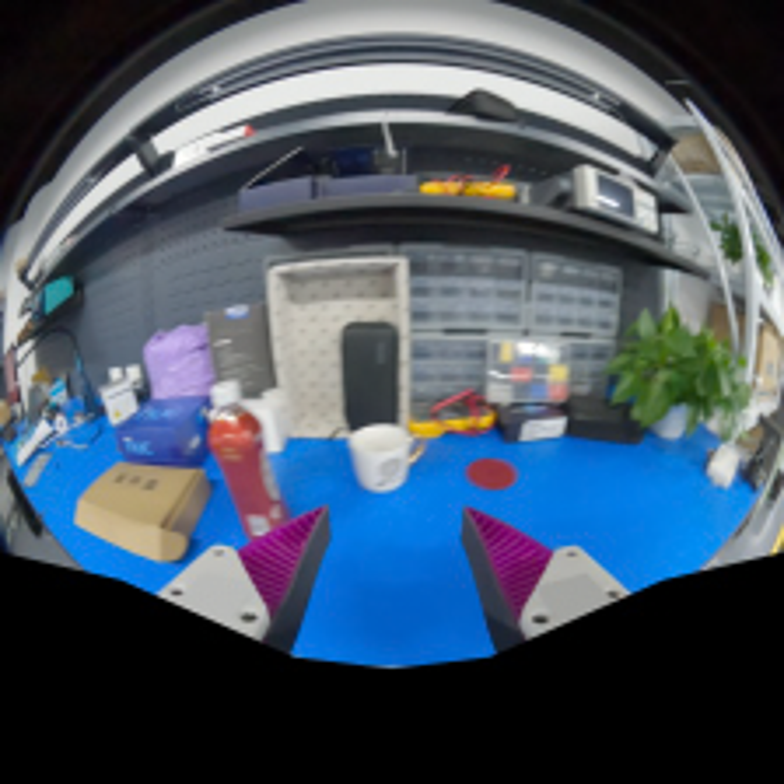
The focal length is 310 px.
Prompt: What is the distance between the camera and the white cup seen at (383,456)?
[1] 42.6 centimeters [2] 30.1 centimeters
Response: [1]

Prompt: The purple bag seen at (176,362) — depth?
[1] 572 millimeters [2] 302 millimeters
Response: [1]

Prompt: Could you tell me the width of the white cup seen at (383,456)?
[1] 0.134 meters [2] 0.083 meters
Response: [2]

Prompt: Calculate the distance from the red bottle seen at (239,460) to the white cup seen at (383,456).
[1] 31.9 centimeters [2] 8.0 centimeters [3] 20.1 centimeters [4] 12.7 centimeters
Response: [3]

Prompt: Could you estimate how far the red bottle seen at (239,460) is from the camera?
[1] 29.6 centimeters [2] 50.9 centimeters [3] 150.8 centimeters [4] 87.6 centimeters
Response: [1]

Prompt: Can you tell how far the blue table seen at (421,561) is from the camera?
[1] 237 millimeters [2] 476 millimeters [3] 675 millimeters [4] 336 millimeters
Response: [4]

